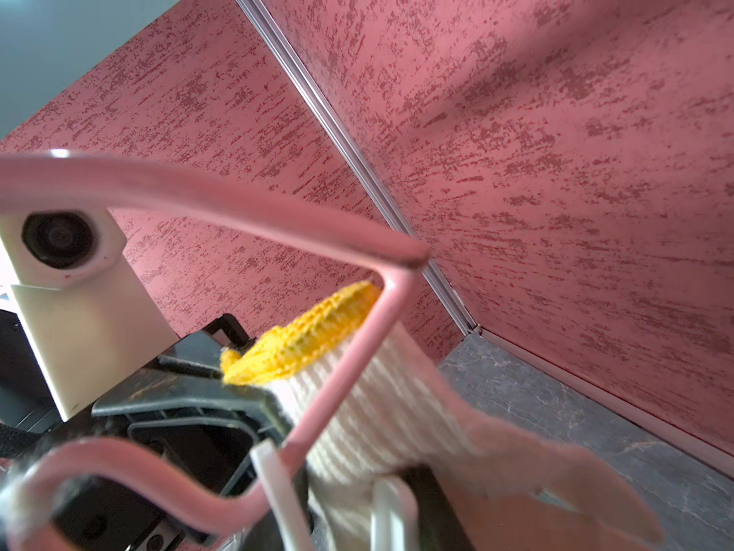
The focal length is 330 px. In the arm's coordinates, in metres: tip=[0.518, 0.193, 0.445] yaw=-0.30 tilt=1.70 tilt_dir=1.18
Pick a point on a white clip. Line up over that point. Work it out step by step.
White clip: at (393, 525)
Spot straight below the gripper: (359, 471)
Offset right in the image ≈ 0.013 m
Offset up in the image ≈ -0.024 m
Image right, in the arm's axes = (cos(yaw), sin(yaw)) = (cos(-0.30), sin(-0.30)) = (0.955, -0.296)
Image up, in the arm's axes = (-sin(yaw), cos(yaw)) = (0.296, 0.955)
Move = offset right * image right + offset up * image up = 0.013 * (0.955, -0.296) + (-0.024) * (0.296, 0.955) = (0.005, -0.027) m
Target = tip + move = (0.518, 0.193) + (0.005, -0.027) = (0.523, 0.166) m
Distance to move = sqrt(0.005^2 + (-0.027)^2) = 0.027 m
Lined up to begin with (within 0.02 m)? 0.027 >= 0.02, so no
